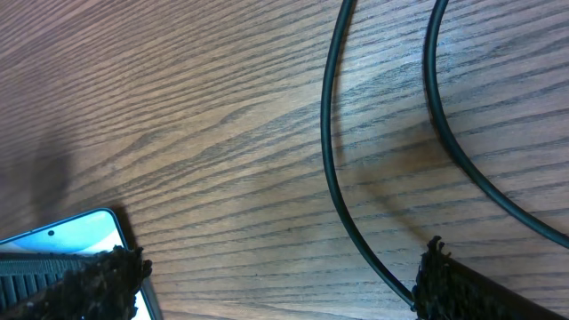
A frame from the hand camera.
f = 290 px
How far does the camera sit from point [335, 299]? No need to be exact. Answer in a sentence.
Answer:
Measured from the camera, point [335, 299] is 16 cm away.
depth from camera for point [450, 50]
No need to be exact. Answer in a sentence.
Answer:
Point [450, 50] is at a depth of 12 cm.
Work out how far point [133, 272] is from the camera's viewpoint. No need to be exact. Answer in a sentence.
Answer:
Seen from the camera, point [133, 272] lies at a depth of 9 cm.
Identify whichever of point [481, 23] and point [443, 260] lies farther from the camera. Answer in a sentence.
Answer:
Of point [481, 23] and point [443, 260], the one with the larger depth is point [481, 23].
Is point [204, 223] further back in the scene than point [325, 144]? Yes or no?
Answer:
yes
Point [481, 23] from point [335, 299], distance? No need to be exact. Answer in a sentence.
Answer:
The vector from point [481, 23] to point [335, 299] has a length of 15 cm.
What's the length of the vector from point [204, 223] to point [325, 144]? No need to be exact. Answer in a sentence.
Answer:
The distance separating point [204, 223] and point [325, 144] is roughly 10 cm.
